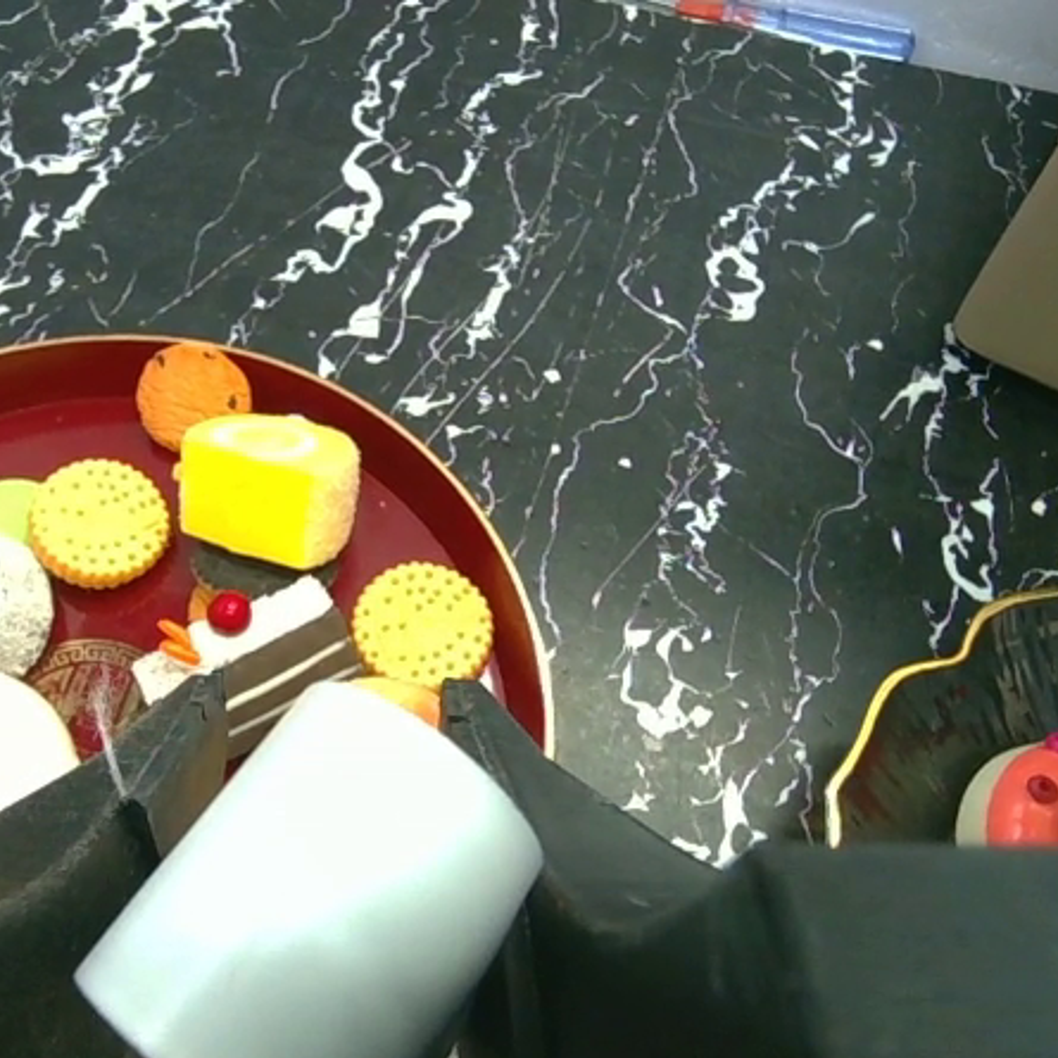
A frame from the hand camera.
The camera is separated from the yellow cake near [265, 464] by 32.6 cm.
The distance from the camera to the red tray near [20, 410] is 39.8 cm.
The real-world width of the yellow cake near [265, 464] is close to 6.0 cm.
